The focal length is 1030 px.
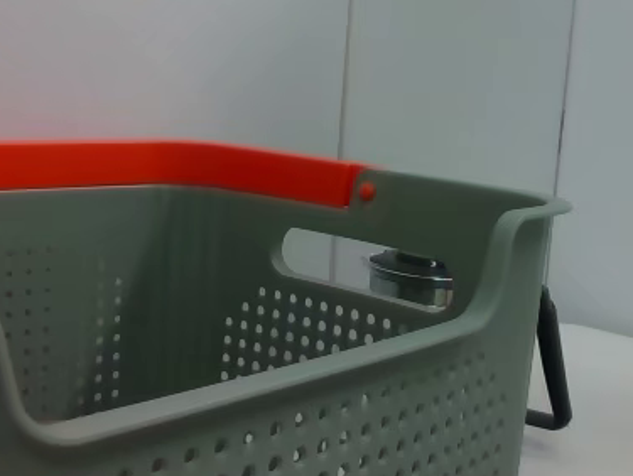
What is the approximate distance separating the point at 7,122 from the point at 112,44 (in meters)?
0.07

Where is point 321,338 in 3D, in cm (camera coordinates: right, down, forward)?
(0.3, 5.1, 52.3)

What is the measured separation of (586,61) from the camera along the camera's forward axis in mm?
974

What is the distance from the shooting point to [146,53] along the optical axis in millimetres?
564

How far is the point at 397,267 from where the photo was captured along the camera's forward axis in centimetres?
64.8

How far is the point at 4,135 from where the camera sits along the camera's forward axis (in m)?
0.51

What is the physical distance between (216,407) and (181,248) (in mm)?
304

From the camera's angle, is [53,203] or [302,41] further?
[302,41]

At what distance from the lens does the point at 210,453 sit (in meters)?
0.27

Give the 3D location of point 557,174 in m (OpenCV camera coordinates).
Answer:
(0.236, -0.062, 1.001)

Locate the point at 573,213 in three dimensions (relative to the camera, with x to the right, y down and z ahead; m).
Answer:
(0.251, -0.024, 1.002)

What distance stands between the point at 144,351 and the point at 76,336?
0.135 feet

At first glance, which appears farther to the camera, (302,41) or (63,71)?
(302,41)

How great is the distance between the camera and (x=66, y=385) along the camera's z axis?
535 millimetres

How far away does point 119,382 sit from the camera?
0.56 metres

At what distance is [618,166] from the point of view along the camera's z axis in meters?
0.97

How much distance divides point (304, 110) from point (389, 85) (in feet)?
0.31

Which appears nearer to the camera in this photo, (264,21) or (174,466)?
(174,466)

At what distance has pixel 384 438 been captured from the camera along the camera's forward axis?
13.07 inches

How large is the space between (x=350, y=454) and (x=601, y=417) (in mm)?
471

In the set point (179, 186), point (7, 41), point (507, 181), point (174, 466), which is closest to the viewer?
point (174, 466)

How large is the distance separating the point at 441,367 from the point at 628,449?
38.3cm

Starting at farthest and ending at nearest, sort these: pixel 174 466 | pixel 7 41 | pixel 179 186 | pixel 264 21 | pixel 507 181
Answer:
pixel 507 181, pixel 264 21, pixel 179 186, pixel 7 41, pixel 174 466
